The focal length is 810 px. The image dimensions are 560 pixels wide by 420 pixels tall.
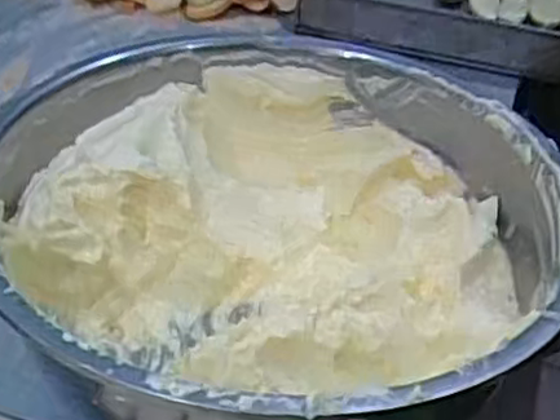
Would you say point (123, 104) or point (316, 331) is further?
point (123, 104)

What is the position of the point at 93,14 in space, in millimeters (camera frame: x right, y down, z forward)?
(-223, -235, 971)

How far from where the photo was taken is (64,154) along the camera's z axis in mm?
577

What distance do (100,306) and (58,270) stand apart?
41 millimetres

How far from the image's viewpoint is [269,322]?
492mm

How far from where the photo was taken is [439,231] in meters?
0.583

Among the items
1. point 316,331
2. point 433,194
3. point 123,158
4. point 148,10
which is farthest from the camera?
point 148,10

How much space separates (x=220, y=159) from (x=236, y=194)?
5.2 cm

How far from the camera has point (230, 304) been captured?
1.948ft

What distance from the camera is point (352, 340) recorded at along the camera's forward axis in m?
0.496

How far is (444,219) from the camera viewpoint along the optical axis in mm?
587

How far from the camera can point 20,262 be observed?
520 millimetres

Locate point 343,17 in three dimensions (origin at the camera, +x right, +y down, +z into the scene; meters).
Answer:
(0.074, -0.224, 0.934)

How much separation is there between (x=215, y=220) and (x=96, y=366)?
0.236m

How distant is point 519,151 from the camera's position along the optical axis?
55.7 cm

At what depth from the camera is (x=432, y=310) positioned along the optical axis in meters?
0.545

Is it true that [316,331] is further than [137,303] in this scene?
No

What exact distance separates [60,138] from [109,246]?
3.50 inches

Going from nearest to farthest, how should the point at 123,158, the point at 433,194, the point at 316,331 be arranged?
1. the point at 316,331
2. the point at 123,158
3. the point at 433,194

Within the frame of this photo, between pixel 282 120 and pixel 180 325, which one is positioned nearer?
pixel 180 325

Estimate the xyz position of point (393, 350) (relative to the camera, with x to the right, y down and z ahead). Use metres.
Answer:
(0.072, 0.088, 0.510)

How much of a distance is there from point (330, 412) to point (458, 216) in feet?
0.885

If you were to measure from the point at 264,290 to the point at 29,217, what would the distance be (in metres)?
0.181
